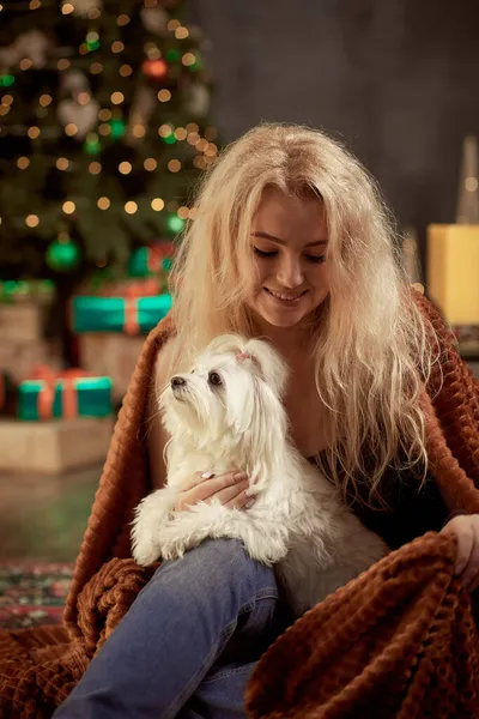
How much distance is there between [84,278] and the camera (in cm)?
534

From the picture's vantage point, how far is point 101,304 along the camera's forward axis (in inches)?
205

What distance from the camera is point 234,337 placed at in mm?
1662

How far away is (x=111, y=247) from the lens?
4980 mm

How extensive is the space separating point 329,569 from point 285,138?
0.75m

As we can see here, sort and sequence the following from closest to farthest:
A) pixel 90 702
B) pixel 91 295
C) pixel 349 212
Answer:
pixel 90 702 < pixel 349 212 < pixel 91 295

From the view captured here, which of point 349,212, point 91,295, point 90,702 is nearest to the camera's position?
point 90,702

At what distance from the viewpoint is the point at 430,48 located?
574 centimetres

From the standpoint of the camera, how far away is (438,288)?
4668mm

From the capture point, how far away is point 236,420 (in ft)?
5.07

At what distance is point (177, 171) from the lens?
505cm

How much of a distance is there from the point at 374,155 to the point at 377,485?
4398 mm

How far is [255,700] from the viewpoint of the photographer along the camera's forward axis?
1474mm

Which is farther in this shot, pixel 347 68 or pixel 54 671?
pixel 347 68

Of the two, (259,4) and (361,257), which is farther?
(259,4)

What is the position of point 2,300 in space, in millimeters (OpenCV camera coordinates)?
(-1257, -315, 5199)

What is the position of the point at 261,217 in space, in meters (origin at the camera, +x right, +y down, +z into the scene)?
(0.04, -0.24, 1.66)

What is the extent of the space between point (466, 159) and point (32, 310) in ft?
8.36

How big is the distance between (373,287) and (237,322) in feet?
0.83

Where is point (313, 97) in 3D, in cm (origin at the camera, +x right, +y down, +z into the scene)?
(44, -157, 589)

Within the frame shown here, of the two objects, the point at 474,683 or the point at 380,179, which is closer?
the point at 474,683

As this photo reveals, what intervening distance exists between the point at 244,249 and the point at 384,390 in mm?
348

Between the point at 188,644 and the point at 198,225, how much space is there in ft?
2.54
